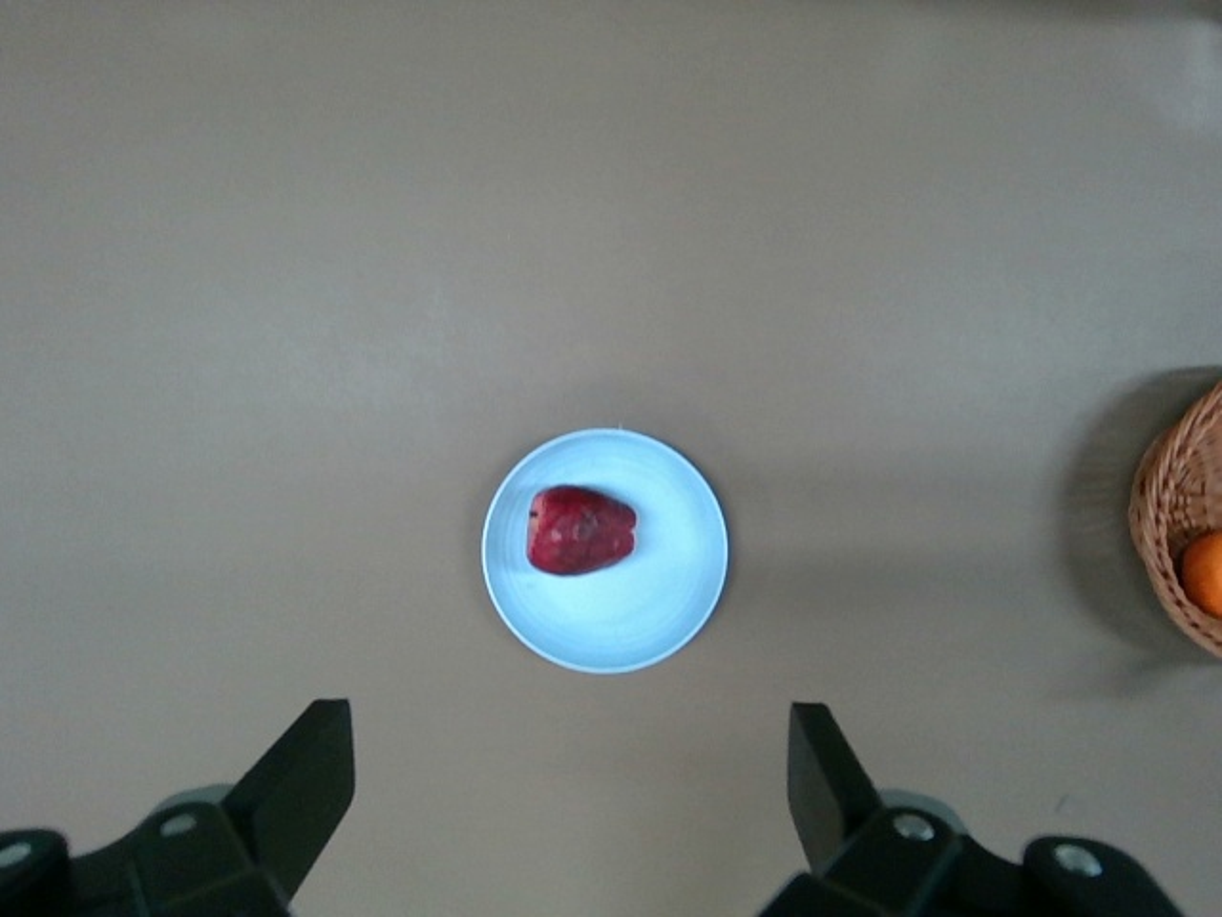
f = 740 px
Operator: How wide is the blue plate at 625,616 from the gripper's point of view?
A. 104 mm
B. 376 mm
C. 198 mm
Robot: C
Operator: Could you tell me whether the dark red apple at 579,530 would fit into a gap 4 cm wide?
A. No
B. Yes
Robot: A
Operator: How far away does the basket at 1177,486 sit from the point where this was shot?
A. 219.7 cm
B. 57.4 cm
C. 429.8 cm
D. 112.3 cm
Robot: B
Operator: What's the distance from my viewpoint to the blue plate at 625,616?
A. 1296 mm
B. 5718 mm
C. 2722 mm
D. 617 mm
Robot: D
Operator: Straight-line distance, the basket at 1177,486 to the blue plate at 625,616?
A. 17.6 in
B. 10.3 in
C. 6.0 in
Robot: A
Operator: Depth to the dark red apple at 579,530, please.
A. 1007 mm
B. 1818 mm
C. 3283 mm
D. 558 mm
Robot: D
